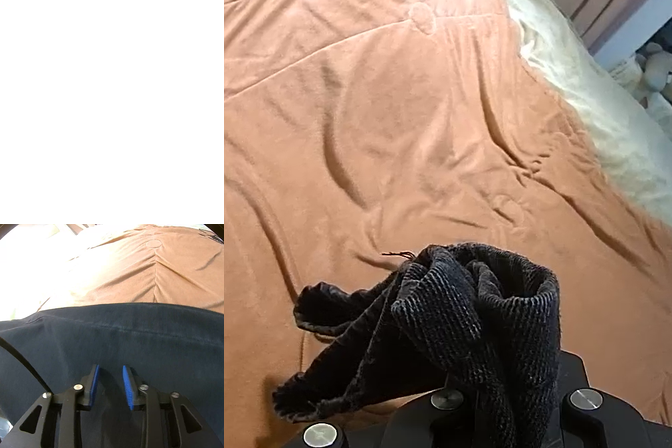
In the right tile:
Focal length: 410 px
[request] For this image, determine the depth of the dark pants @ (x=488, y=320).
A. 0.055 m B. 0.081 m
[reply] B
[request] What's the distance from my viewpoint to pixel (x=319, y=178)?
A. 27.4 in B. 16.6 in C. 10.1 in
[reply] B
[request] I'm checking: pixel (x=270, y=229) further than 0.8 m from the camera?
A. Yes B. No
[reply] B
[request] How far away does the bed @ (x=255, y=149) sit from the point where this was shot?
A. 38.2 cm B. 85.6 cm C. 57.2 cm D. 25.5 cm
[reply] A
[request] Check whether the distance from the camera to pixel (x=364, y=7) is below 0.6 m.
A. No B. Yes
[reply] B
